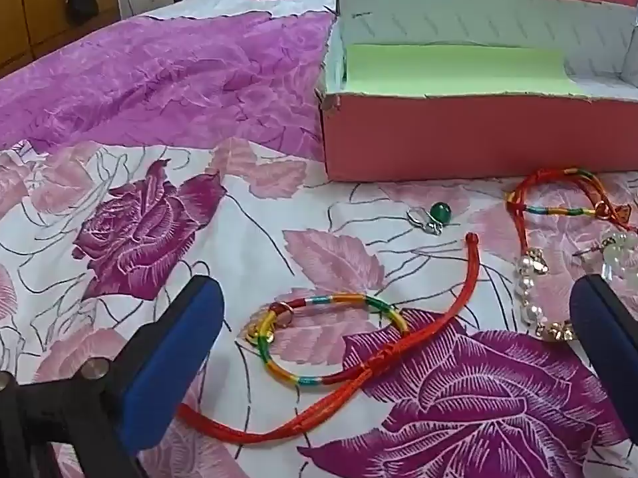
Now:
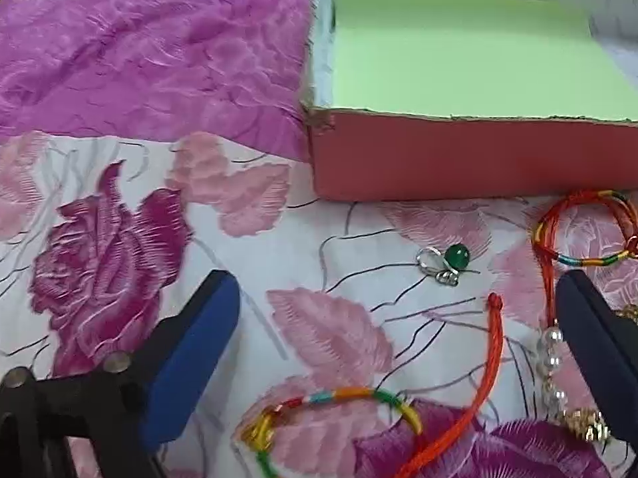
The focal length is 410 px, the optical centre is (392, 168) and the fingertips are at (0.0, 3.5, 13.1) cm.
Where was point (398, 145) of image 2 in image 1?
[389, 126]
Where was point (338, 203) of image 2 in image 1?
[345, 183]
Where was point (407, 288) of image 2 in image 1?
[398, 234]
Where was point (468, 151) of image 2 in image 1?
[443, 130]
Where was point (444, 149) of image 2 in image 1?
[425, 128]
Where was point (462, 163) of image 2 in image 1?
[440, 142]
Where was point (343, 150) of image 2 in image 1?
[349, 134]
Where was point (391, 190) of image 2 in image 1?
[388, 171]
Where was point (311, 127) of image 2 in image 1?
[322, 113]
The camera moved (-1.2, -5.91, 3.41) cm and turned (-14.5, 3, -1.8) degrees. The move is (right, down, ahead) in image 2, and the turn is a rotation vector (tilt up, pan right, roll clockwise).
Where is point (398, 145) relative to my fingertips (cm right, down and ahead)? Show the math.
Same point in image 1: (389, 126)
Lens distortion: small
With the camera's turn undone = (389, 126) rotated by (14.5, -3, 1.8) degrees = (370, 15)
Shift in y = 15 - 145 = -130 px
Pixels from centre = 15 - 168 = -153 px
Depth = (focal length · move down - pixels from centre · move ahead) / shift = (410 · (-5.91) - (-153) · 3.41) / (-130) = (-2423.1 - (-521.73)) / (-130) = -1901.37 / (-130) = 14.6 cm
Right of the camera = (x - centre x) · depth / focal length = (398 - 392) · 14.6 / 410 = 0.2 cm
Down from the camera = (y - centre y) · depth / focal length = (145 - 168) · 14.6 / 410 = -0.8 cm
Offset = (right, down, depth) - fingertips = (0.2, -0.8, 14.6) - (0.0, 3.5, 13.1) = (0.2, -4.3, 1.5) cm
Between the fingers? no
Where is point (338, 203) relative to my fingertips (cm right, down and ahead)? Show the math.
Same point in image 1: (345, 183)
Lens distortion: small
With the camera's turn undone = (345, 183) rotated by (14.5, -3, 1.8) degrees = (323, 76)
Shift in y = 76 - 203 = -127 px
Pixels from centre = 76 - 168 = -92 px
Depth = (focal length · move down - pixels from centre · move ahead) / shift = (410 · (-5.91) - (-92) · 3.41) / (-127) = (-2423.1 - (-313.72)) / (-127) = -2109.38 / (-127) = 16.6 cm
Right of the camera = (x - centre x) · depth / focal length = (338 - 392) · 16.6 / 410 = -2.2 cm
Down from the camera = (y - centre y) · depth / focal length = (203 - 168) · 16.6 / 410 = 1.4 cm
Offset = (right, down, depth) - fingertips = (-2.2, 1.4, 16.6) - (0.0, 3.5, 13.1) = (-2.2, -2.1, 3.5) cm
Between the fingers? no
